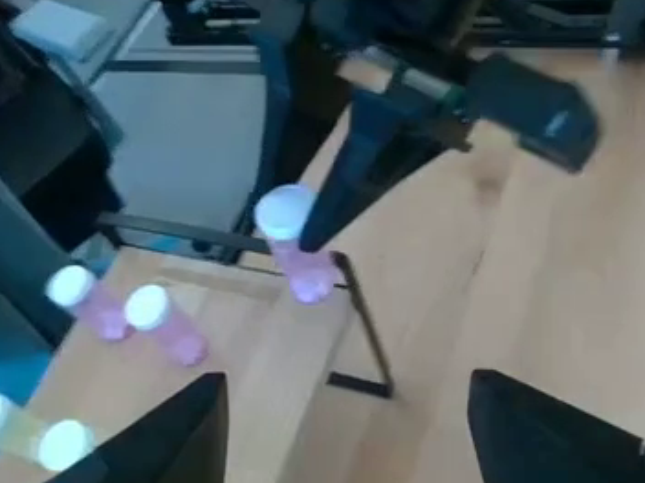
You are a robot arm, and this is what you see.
hey, quick one: which side does the bottle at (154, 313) need to scoot toward to be centred horizontally in the picture?
=> Right.
right or left: the white cap at (286, 203) position relative to gripper in the photo?
=> Left.
In the frame, which way do you look from the white cap at (286, 203) to find the bottle: down or up?
=> Down.
